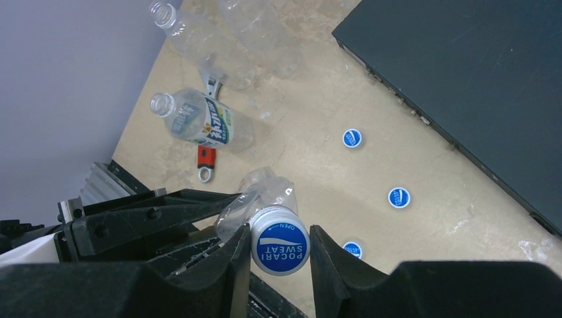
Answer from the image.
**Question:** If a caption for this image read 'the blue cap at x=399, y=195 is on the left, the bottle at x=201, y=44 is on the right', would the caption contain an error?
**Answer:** yes

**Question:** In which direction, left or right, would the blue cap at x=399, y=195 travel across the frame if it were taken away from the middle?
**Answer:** right

